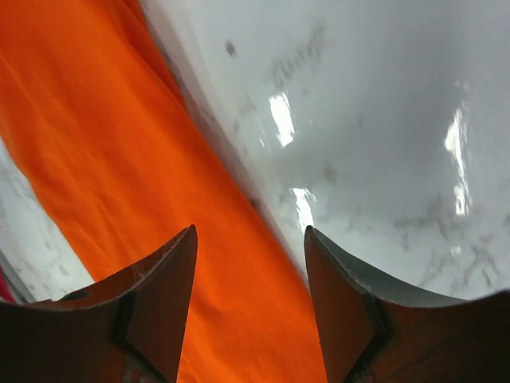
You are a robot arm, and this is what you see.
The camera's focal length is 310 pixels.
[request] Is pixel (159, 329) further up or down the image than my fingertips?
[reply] Pixel (159, 329) is further down in the image.
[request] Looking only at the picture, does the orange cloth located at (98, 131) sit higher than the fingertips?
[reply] Yep.
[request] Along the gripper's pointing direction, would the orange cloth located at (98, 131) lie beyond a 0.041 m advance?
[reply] yep
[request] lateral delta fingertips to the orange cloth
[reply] 0.097 m left or so.
